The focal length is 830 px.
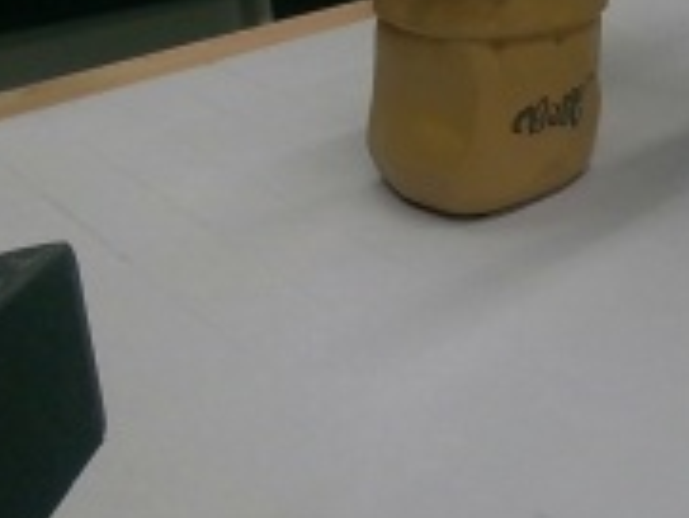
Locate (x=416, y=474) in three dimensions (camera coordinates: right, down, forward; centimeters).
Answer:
(1.7, 4.9, 18.3)

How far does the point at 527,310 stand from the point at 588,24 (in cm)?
10.0

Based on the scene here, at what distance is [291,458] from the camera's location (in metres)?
0.192

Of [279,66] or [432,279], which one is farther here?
[279,66]

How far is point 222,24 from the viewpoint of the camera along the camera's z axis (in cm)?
186.8

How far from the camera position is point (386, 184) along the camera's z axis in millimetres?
309

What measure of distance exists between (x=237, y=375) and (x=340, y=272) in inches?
2.13

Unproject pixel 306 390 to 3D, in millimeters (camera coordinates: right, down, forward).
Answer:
(-9, 34, 213)

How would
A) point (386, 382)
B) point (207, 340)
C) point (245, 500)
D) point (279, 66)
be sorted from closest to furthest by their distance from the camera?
point (245, 500), point (386, 382), point (207, 340), point (279, 66)

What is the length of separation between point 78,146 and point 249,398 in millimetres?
190

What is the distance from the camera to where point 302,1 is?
1.967 meters

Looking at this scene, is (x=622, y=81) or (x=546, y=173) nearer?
(x=546, y=173)

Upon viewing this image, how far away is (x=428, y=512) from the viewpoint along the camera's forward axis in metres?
0.173

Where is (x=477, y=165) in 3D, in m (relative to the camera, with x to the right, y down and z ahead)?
(0.044, -0.030, 0.268)

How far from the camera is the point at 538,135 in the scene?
269 millimetres

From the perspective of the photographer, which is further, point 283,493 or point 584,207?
point 584,207

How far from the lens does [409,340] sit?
0.227m

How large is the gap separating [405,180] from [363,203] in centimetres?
2.1

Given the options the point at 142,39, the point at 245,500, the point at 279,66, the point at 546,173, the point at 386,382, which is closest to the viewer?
the point at 245,500

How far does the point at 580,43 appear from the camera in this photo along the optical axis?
267 millimetres

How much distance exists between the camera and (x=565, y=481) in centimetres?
17.6

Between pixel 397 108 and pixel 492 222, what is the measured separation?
0.161ft

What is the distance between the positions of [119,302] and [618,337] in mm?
146
